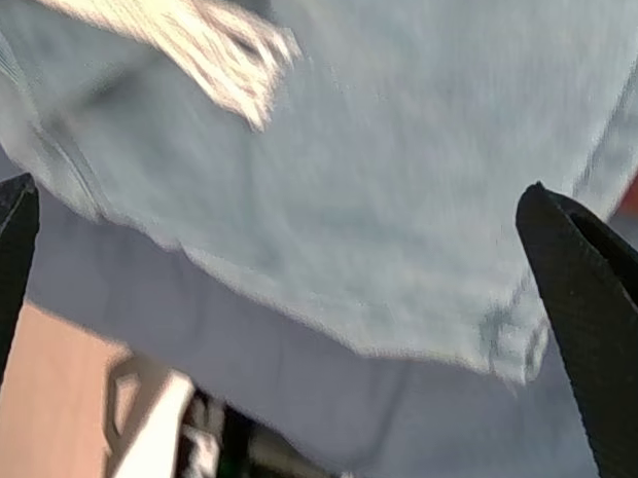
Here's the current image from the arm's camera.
Is the spot at pixel <321, 359> out past 30 cm from the camera? Yes or no? yes
Is the spot at pixel <452, 85> out past 20 cm from the camera? Yes or no? yes
Is the spot at pixel <469, 1> out past 35 cm from the camera? Yes or no? no
Is the shorts seen at <440, 88> out past 12 cm from the camera? Yes or no? yes
Is the spot at pixel <376, 197> out past 53 cm from the camera? Yes or no? no
